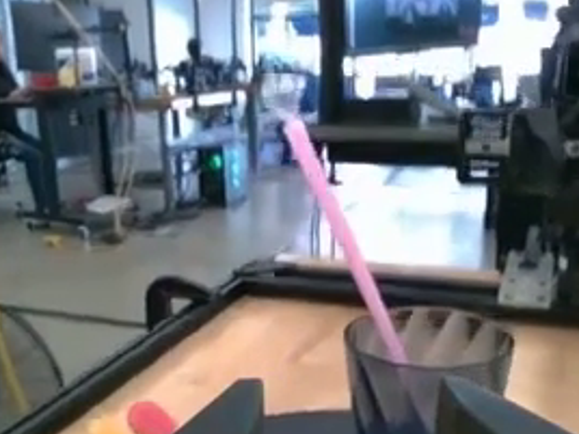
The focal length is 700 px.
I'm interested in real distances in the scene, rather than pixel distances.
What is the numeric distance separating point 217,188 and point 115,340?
2.54 m

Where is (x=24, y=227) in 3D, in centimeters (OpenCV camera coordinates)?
(-183.9, 8.1, 483.7)

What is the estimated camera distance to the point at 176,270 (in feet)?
12.51

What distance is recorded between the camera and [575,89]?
19.83 inches

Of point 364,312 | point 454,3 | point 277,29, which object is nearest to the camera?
point 364,312

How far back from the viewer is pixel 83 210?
15.643ft

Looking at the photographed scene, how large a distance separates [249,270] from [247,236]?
12.107 ft

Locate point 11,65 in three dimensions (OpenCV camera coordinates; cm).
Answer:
(-191.8, -103.4, 489.5)

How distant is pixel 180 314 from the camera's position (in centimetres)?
67.6

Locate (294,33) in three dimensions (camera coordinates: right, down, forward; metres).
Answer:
(0.036, -1.385, 5.478)

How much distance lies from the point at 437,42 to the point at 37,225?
4116 mm

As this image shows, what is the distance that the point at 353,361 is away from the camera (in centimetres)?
34.5

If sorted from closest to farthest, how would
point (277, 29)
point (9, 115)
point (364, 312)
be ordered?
1. point (364, 312)
2. point (9, 115)
3. point (277, 29)

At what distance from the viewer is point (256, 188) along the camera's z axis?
5.70m

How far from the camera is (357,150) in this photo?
1.17 m

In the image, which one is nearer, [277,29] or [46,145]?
[46,145]

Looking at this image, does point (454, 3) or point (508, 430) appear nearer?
point (508, 430)

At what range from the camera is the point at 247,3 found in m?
5.64

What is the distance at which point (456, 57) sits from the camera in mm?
1423

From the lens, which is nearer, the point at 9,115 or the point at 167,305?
the point at 167,305

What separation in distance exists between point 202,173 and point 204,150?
17.7 centimetres

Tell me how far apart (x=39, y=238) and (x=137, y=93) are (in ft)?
4.03

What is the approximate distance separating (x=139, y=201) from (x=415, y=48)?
4.07 meters
